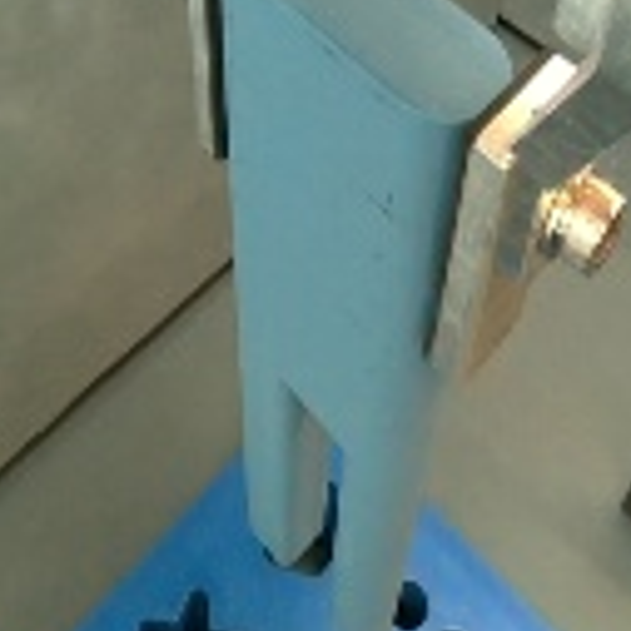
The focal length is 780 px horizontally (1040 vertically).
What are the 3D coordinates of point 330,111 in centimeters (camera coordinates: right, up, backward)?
(0.2, 2.5, -13.0)

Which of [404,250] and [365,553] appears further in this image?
[365,553]

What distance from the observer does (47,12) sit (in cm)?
43.4

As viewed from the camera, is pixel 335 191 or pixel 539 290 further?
pixel 539 290

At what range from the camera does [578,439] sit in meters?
0.452

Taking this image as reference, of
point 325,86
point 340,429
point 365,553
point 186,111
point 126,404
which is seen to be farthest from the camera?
point 186,111

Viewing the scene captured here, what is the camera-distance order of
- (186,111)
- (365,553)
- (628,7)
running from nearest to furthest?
1. (628,7)
2. (365,553)
3. (186,111)

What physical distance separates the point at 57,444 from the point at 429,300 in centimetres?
35.0

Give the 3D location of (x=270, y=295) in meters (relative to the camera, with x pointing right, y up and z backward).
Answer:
(-0.010, 0.003, -0.173)

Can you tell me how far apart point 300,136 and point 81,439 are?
0.338 metres

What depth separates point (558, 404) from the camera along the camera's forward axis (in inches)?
18.27

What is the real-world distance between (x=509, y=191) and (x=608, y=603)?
334mm

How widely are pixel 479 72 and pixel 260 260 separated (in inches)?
2.53

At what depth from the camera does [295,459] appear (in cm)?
21.0

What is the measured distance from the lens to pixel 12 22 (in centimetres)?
42.2

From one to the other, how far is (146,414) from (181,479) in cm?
4.2

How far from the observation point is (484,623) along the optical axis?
1.114 ft

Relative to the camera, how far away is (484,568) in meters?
0.353

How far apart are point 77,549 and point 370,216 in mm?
321

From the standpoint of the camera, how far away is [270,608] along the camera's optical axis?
0.339 m

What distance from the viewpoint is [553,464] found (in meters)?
0.443

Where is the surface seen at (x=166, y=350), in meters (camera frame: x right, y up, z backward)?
(-0.092, -0.016, -0.477)
